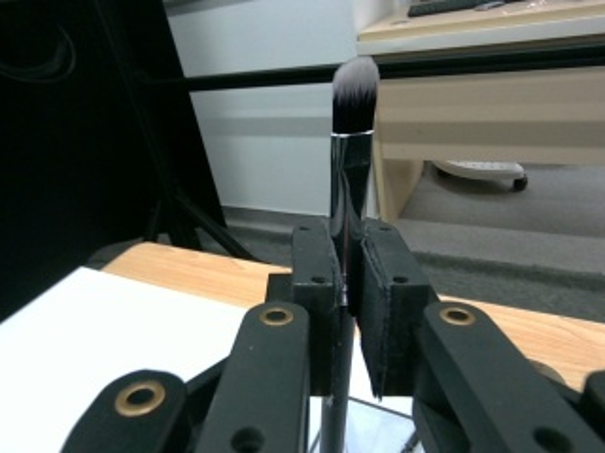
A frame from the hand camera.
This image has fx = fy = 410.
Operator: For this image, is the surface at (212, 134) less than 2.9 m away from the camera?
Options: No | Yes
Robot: Yes
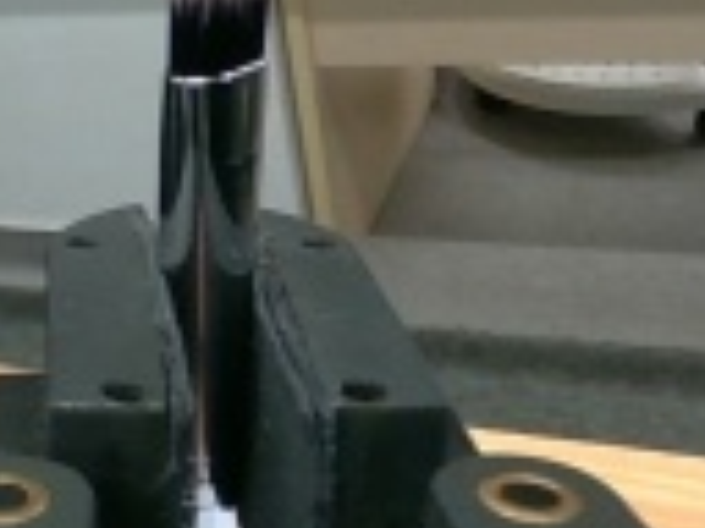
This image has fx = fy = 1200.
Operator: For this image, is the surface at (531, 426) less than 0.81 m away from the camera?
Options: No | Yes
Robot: No
